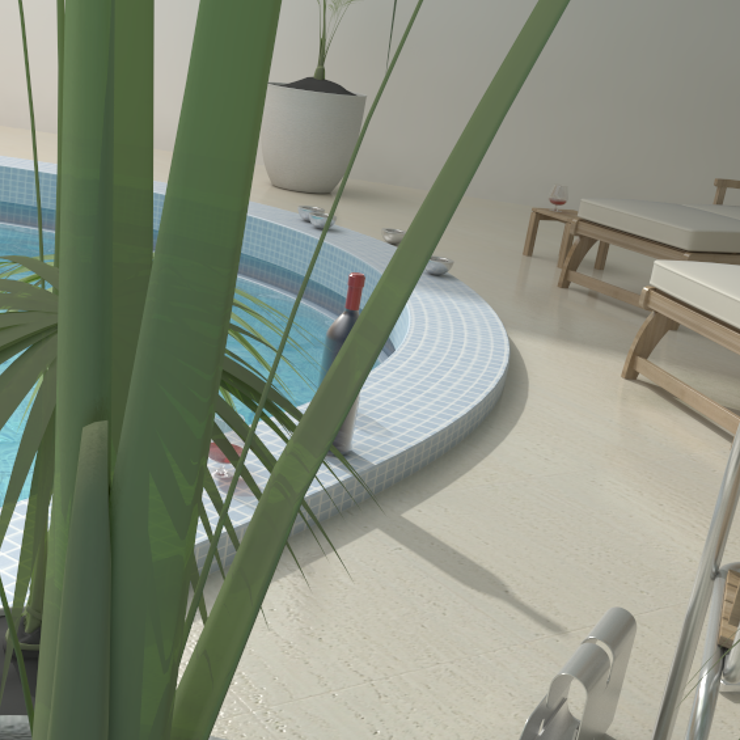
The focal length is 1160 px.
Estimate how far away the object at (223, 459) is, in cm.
255.8
